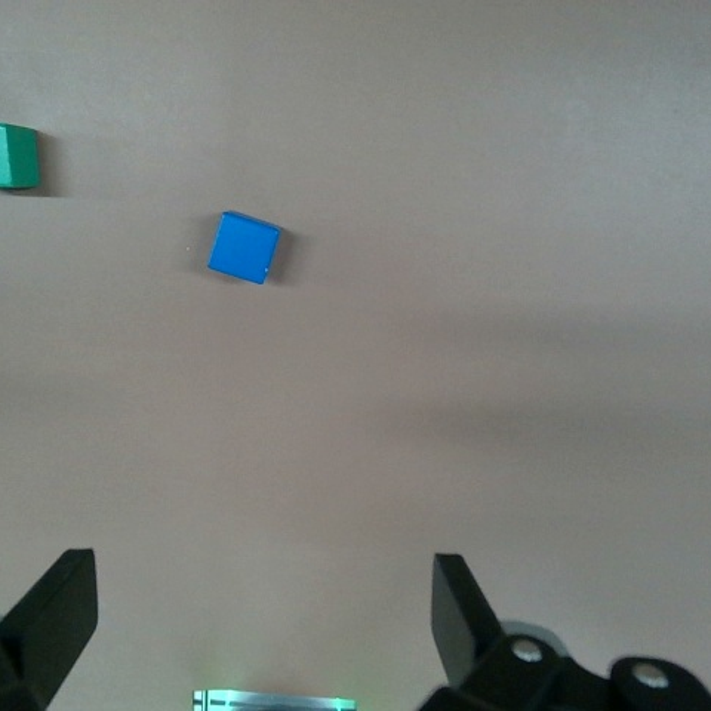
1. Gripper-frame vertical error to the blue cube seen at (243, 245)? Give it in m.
You'd move 0.117 metres up.
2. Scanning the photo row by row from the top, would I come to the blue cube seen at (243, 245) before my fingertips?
Yes.
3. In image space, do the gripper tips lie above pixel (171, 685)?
Yes.
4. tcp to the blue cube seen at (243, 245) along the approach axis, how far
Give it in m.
0.338 metres ahead.
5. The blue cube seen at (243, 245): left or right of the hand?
Confirmed: left.
